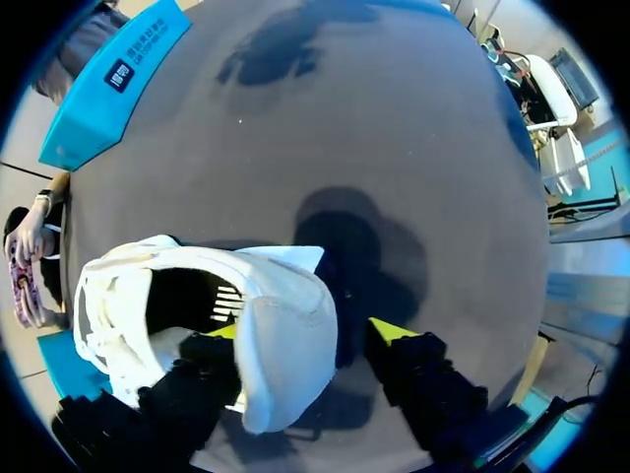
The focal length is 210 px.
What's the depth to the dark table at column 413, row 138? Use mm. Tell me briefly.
In camera coordinates, the dark table at column 413, row 138 has a depth of 163mm.
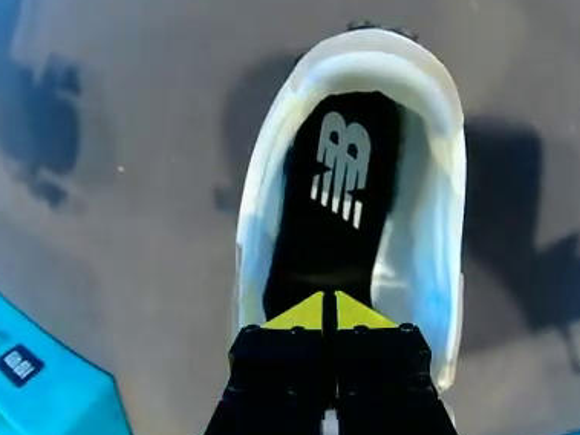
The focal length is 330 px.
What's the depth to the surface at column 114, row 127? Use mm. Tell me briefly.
In camera coordinates, the surface at column 114, row 127 has a depth of 220mm.
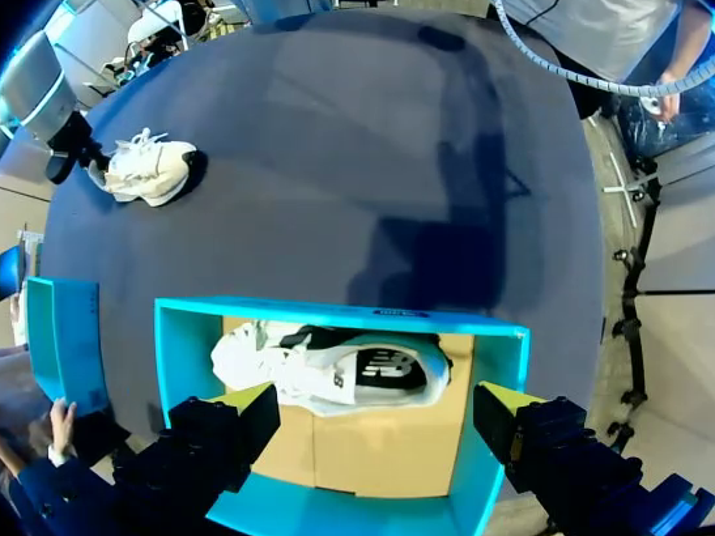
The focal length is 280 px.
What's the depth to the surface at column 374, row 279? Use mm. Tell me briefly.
In camera coordinates, the surface at column 374, row 279 has a depth of 358mm.
